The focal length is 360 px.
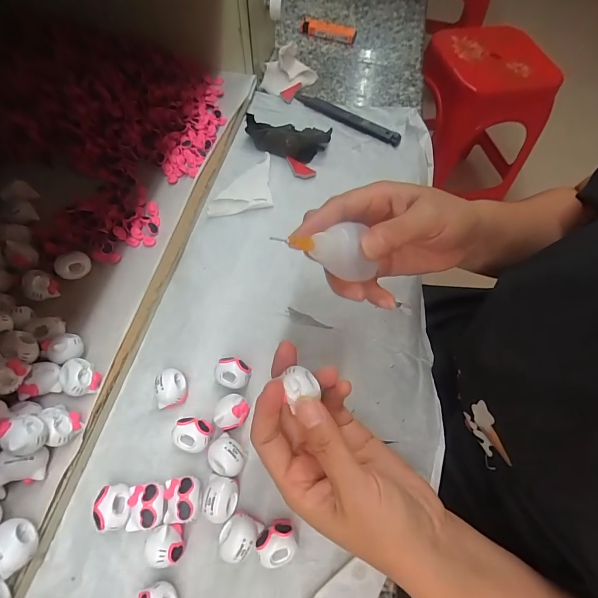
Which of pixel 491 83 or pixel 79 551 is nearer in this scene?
pixel 79 551

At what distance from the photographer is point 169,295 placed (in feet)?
0.998

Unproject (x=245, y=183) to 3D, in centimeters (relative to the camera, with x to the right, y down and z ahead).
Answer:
(-5.4, -11.5, 35.8)

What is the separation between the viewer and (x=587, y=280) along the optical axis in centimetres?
20.8

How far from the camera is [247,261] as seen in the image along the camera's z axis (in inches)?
12.84

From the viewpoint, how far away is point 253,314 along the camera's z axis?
0.297 m

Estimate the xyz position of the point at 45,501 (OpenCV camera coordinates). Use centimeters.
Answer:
(-15.4, 12.3, 21.8)

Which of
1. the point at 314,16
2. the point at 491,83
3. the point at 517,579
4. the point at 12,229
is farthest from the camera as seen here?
the point at 491,83

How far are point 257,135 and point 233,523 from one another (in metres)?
0.350

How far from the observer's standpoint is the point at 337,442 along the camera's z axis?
0.599ft

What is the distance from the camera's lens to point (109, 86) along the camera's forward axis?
37.0 cm

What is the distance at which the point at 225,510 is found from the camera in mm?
222

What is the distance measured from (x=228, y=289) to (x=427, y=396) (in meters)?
0.183

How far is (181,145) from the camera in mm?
358

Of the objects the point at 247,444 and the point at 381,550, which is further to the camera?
the point at 247,444

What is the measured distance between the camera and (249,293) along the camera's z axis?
1.009ft

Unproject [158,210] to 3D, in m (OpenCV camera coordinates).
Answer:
(-0.127, -0.080, 0.325)

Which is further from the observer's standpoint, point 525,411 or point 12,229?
point 12,229

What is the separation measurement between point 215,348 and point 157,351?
0.146 feet

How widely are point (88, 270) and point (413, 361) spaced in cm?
27.3

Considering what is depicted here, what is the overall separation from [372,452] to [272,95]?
1.346 feet

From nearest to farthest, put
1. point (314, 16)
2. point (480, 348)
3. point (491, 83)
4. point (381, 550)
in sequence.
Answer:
1. point (381, 550)
2. point (480, 348)
3. point (314, 16)
4. point (491, 83)

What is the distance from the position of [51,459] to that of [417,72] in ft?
1.924
